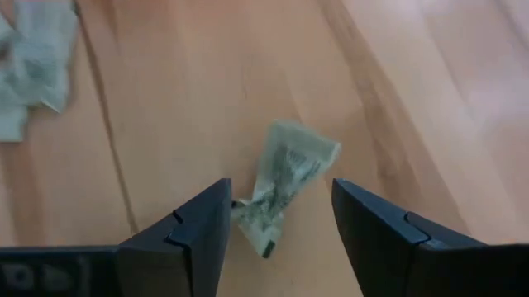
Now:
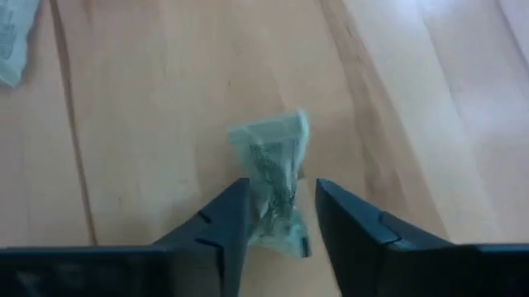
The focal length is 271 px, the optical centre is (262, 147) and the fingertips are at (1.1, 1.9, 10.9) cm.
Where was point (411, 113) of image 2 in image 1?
[418, 107]
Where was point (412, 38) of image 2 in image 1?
[412, 36]
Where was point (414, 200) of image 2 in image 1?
[427, 187]
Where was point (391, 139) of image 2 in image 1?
[400, 131]
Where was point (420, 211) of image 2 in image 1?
[434, 198]
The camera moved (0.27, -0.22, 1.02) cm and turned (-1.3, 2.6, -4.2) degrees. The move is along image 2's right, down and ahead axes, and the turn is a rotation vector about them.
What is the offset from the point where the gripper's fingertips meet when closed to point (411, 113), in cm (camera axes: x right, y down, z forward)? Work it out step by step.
In image 1: (418, 107)
Lens distortion: small
Without the rotation = (418, 107) rotated by (1.3, -2.6, 4.2) degrees = (405, 113)
Parallax in x = 405 - 411 = -6 px, too small to triangulate
Depth by eye: about 13.2 cm
Right of the camera = (x - centre x) * depth / focal length = (411 - 262) * 13.2 / 271 = 7.3 cm
Down from the camera = (y - centre y) * depth / focal length = (113 - 147) * 13.2 / 271 = -1.7 cm
From the fingertips = (right, down, depth) - fingertips = (7.3, -1.7, 13.2) - (1.1, 1.9, 10.9) = (6.2, -3.6, 2.3) cm
Between the fingers? no
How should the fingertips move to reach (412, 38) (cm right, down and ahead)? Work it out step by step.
In image 1: (412, 36)
Lens distortion: small
Without the rotation = (412, 36) rotated by (1.3, -2.6, 4.2) degrees = (405, 42)
Parallax in x = 405 - 412 = -7 px, too small to triangulate
Depth by eye: about 14.0 cm
Right of the camera = (x - centre x) * depth / focal length = (412 - 262) * 14.0 / 271 = 7.7 cm
Down from the camera = (y - centre y) * depth / focal length = (38 - 147) * 14.0 / 271 = -5.6 cm
From the fingertips = (right, down, depth) - fingertips = (7.7, -5.6, 14.0) - (1.1, 1.9, 10.9) = (6.6, -7.5, 3.1) cm
Between the fingers? no
